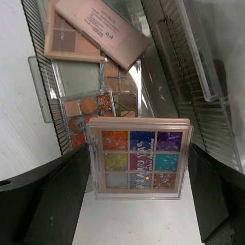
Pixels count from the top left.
[INFO] end effector tip to the multicoloured palette @ (x=140, y=157) distance: 0.01 meters.
[INFO] fingertip-to-pink palette @ (x=102, y=32) distance: 0.15 meters.
[INFO] the pulled-out bottom drawer @ (x=46, y=97) distance to camera: 0.21 meters.
[INFO] lateral correction for the pulled-out bottom drawer @ (x=46, y=97): Left.
